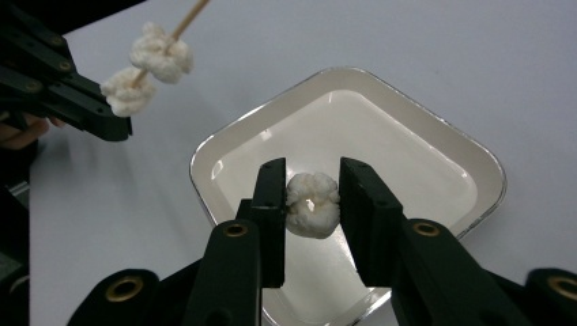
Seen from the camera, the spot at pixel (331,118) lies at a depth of twenty-three centimetres.
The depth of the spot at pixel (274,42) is thirty-one centimetres.
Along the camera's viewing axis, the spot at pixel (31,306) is eighteen centimetres out.
